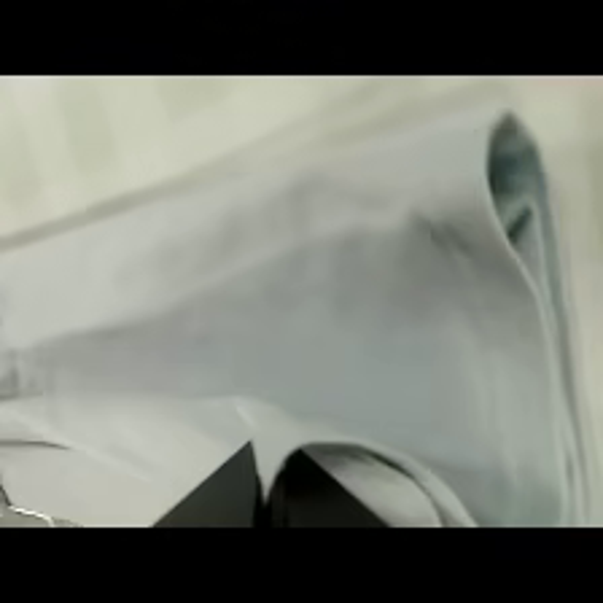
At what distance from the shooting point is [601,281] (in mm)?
179

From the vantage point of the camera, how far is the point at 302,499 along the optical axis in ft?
0.479

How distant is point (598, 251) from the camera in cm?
17.7

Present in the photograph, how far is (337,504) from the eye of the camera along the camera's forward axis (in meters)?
0.142

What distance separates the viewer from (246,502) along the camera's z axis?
147 millimetres

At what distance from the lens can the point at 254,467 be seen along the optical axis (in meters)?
0.168

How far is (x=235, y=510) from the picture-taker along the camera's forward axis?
139mm

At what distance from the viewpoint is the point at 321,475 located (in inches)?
6.36

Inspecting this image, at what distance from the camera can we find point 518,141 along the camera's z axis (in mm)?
184
